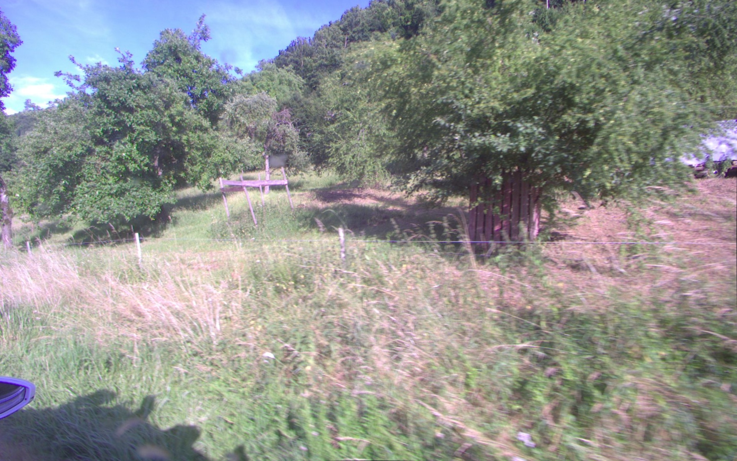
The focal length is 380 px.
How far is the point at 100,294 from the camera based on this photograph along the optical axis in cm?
630

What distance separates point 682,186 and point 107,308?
832cm

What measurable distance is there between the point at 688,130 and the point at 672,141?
278 millimetres

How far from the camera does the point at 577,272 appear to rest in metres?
7.05

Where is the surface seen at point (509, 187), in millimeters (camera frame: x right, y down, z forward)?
(3094, -1061, 8274)

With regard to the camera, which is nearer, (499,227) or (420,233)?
(499,227)

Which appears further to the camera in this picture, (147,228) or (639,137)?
(147,228)

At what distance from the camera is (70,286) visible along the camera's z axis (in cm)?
668

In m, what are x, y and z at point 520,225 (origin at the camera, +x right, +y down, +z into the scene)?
(3.17, -0.24, 7.89)

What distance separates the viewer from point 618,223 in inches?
426

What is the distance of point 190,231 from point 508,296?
42.0ft

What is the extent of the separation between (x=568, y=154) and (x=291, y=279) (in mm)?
5612

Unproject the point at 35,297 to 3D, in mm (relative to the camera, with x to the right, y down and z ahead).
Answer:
(-5618, 971, 6348)

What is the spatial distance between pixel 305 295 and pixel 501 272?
4.27 metres

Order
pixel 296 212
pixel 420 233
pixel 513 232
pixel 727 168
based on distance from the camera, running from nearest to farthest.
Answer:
pixel 513 232 → pixel 420 233 → pixel 296 212 → pixel 727 168

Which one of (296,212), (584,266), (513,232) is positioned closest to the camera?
(584,266)

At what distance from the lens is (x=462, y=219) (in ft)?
39.8

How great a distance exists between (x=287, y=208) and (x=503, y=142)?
31.2ft

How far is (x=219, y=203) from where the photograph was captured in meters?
19.2

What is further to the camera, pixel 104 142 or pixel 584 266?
pixel 104 142

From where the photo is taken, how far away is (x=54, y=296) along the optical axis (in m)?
6.24

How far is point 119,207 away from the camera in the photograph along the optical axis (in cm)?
1300

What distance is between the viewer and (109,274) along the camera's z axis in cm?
714
